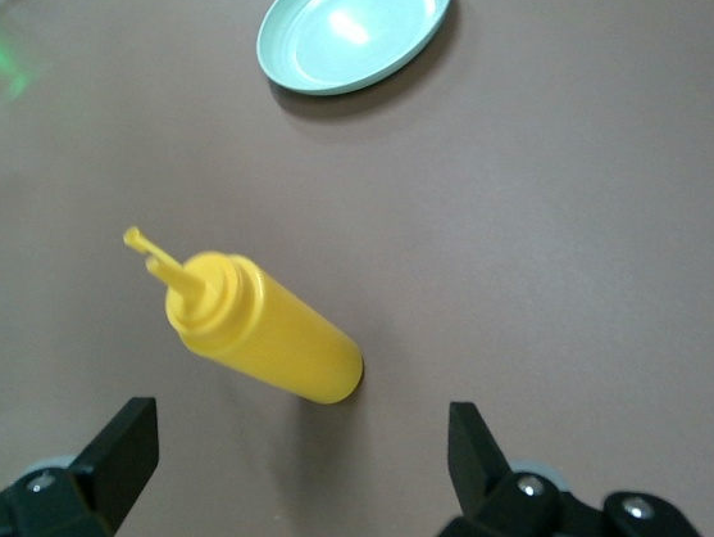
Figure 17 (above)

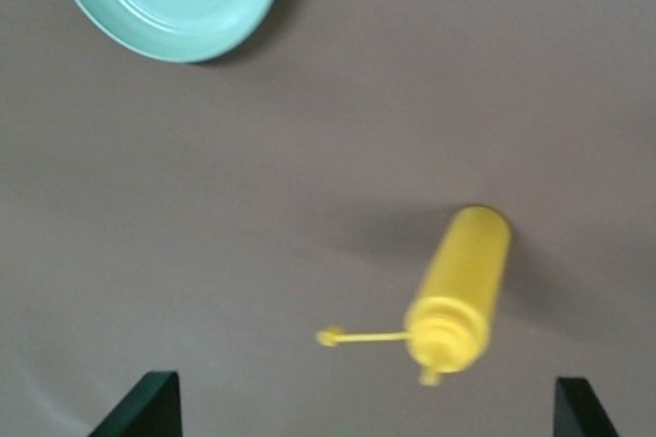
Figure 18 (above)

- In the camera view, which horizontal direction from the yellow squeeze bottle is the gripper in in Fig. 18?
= left
